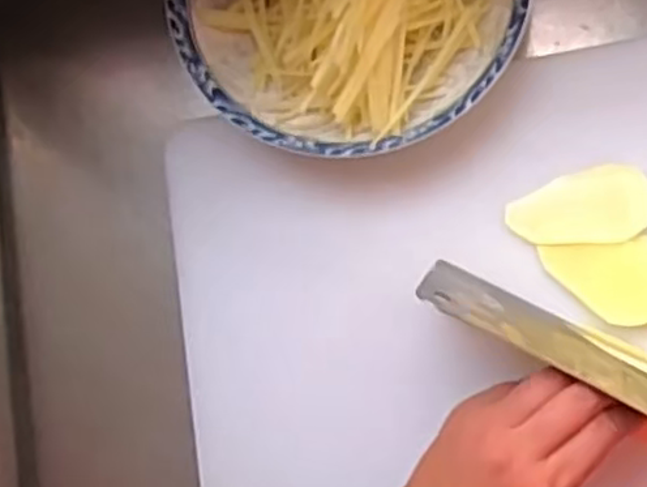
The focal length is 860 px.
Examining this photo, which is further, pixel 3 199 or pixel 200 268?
pixel 3 199

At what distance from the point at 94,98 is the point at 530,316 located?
488 mm

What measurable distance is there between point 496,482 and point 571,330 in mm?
105

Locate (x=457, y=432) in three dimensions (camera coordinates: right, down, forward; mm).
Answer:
(71, 99, 455)

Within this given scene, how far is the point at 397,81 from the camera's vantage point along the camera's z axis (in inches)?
20.18

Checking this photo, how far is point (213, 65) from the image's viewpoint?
0.557m

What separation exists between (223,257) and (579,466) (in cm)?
25.9

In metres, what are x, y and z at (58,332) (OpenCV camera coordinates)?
(-0.192, 0.063, 0.673)

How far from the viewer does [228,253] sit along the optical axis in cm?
56.5

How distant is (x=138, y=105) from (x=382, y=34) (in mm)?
403

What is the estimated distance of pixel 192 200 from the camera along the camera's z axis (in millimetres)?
563

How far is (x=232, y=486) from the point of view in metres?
0.562

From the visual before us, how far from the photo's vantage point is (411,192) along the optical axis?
1.819 ft

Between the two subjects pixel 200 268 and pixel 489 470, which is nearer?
pixel 489 470

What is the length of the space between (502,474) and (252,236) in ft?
0.743

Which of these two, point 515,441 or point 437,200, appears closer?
point 515,441

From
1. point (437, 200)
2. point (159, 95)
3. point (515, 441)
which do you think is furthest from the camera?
point (159, 95)

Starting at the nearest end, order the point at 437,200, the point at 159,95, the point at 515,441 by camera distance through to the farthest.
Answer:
the point at 515,441
the point at 437,200
the point at 159,95

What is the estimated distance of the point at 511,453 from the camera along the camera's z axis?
1.387ft

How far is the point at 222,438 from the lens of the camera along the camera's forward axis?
564 mm

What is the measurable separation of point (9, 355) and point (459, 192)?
330 mm

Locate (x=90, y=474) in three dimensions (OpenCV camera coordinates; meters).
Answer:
(-0.167, 0.167, 0.677)

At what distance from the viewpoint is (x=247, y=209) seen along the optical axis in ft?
1.834
